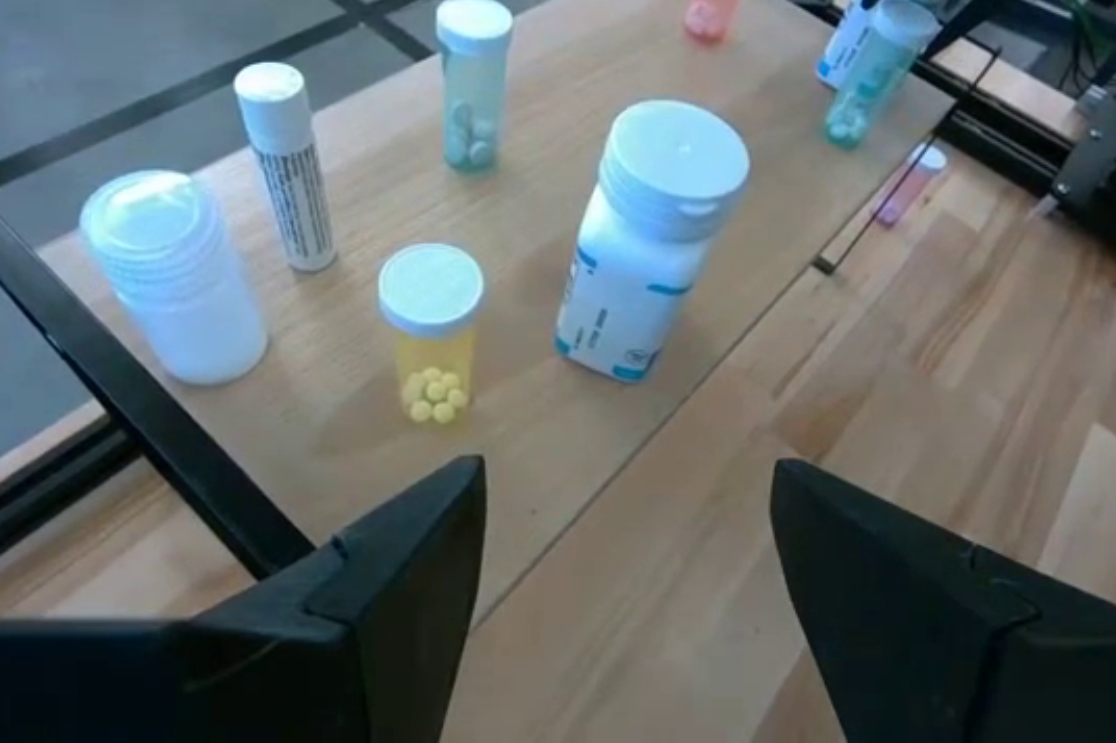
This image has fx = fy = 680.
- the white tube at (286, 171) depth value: 7.9 inches
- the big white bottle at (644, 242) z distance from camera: 7.2 inches
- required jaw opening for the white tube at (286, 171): 0.7 inches
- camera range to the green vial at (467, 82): 9.6 inches
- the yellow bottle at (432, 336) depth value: 6.7 inches
